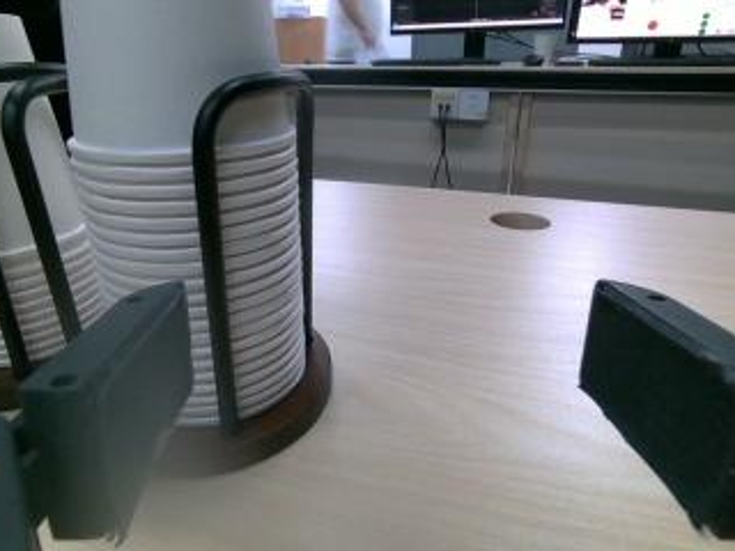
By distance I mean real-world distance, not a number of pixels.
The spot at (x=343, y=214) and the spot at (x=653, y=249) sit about 0.25 m from each other.
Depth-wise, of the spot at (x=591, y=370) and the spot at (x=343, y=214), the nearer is the spot at (x=591, y=370).
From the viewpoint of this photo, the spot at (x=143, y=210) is 0.14 m away.
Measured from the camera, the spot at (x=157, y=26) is 0.13 m away.
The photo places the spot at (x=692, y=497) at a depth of 0.07 m.
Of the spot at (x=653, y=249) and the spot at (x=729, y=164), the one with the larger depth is the spot at (x=729, y=164).
